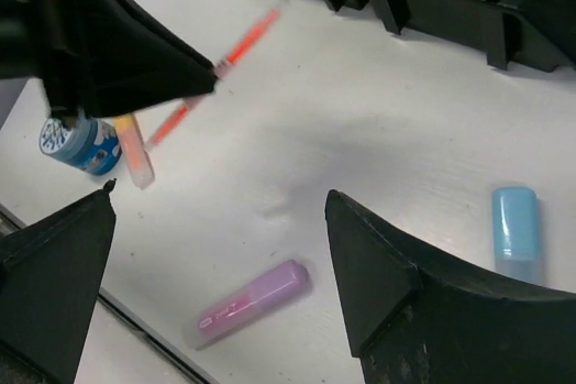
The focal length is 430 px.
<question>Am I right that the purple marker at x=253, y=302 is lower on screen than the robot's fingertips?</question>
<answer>Yes.</answer>
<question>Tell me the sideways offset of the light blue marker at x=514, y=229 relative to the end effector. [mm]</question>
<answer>Right by 173 mm.</answer>
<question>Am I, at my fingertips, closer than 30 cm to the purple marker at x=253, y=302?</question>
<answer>Yes.</answer>
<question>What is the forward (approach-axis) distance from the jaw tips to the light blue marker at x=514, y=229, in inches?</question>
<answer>~1.8 in.</answer>
